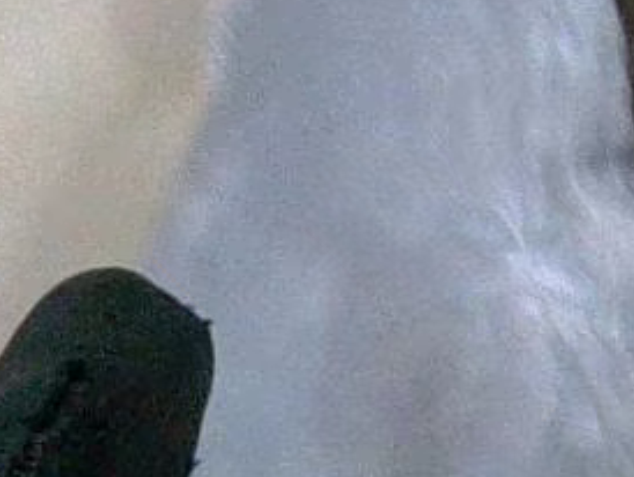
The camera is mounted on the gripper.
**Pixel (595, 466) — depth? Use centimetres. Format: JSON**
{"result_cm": 15.6}

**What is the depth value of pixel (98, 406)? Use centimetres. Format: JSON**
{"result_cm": 7.7}

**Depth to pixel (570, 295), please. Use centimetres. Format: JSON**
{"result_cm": 17.3}

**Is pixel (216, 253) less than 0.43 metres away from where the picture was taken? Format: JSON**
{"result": true}

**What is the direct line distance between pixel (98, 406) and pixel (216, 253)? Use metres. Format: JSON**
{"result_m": 0.118}

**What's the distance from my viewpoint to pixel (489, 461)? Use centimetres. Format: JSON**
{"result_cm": 15.1}

